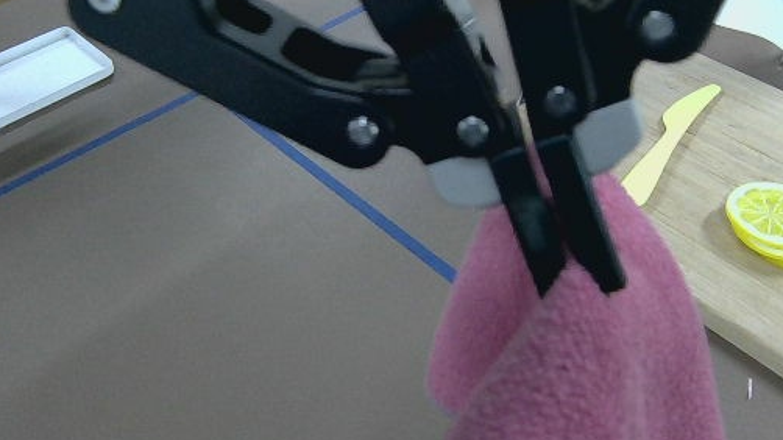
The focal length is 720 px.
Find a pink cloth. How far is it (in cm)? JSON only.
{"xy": [582, 390], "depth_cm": 15.2}
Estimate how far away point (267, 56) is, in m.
0.140
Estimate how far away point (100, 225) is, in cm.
54.0
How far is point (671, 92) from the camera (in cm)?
60.3
